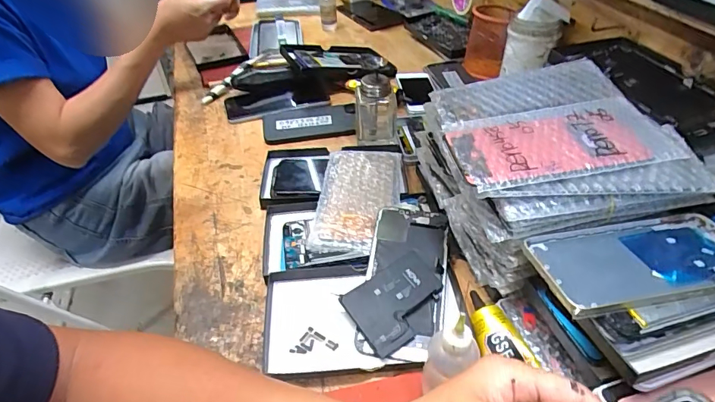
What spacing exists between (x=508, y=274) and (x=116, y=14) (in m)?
1.169

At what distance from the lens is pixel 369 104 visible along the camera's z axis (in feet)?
1.844

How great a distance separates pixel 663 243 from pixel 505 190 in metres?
0.142

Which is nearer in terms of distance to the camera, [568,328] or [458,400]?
[458,400]

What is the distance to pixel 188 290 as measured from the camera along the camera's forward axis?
43.7 cm

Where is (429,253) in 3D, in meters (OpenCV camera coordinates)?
(0.071, 0.052, 0.434)

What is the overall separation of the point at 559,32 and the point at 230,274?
54.1 centimetres

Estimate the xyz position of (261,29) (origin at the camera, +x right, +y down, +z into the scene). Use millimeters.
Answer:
(-185, -330, 850)

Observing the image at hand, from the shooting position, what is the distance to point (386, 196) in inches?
19.57

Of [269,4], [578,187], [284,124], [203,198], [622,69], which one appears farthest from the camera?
[269,4]

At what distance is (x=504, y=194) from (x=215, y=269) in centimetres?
29.5

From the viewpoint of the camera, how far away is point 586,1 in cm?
57.0

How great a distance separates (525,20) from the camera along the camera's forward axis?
2.020 ft

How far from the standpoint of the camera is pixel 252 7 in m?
0.957

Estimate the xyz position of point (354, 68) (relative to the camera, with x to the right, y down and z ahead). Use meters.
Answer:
(-0.004, -0.216, 0.719)

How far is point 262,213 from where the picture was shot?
0.517 m

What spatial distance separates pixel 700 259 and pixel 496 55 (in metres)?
0.495

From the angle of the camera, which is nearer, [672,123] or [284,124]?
[672,123]

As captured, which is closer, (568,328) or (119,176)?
(568,328)

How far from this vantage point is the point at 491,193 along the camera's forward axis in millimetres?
340

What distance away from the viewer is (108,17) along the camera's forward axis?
110.3cm

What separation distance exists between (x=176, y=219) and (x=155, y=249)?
1.182 ft

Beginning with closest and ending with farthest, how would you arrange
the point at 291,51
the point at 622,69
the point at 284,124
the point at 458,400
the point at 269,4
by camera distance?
the point at 458,400 → the point at 622,69 → the point at 284,124 → the point at 291,51 → the point at 269,4
